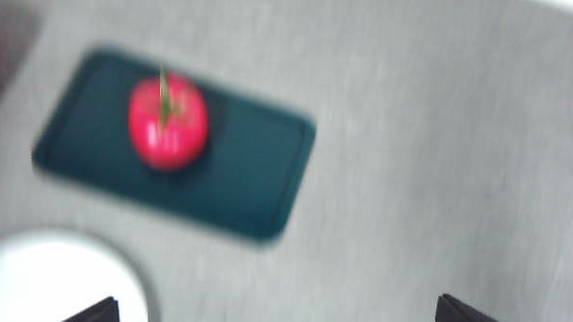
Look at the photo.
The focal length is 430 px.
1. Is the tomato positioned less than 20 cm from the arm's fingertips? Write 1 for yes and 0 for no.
0
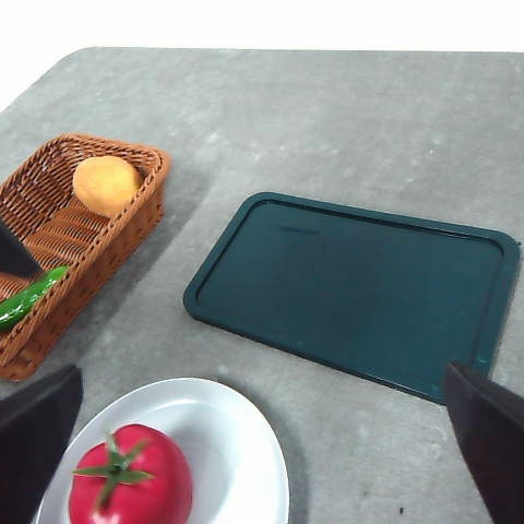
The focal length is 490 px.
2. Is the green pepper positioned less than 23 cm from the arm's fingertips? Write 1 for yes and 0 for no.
0
